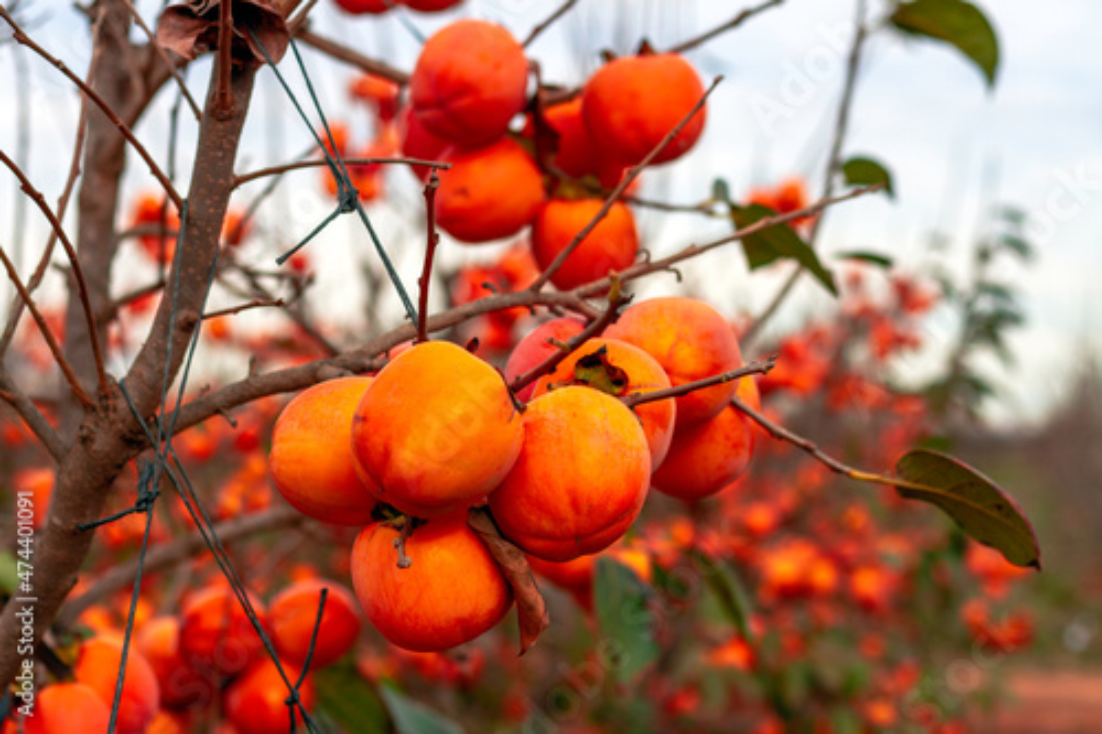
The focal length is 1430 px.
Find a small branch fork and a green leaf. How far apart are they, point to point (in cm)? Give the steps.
Small branch fork: at (620, 190), depth ~ 65.6 cm
Green leaf: at (970, 503), depth ~ 67.3 cm
Offset in the image plane ~ 22.1 cm
Depth offset = 67.3 - 65.6 = 1.7 cm
Distance = sqrt(offset in the image plane**2 + depth offset**2) = sqrt(22.1**2 + 1.7**2) = 22.2 cm
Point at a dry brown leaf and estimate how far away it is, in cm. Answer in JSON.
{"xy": [514, 578], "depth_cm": 57.8}
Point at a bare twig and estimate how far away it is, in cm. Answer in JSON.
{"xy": [721, 241], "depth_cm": 69.4}
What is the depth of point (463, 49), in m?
0.768
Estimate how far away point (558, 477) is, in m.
0.566
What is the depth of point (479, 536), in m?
0.585
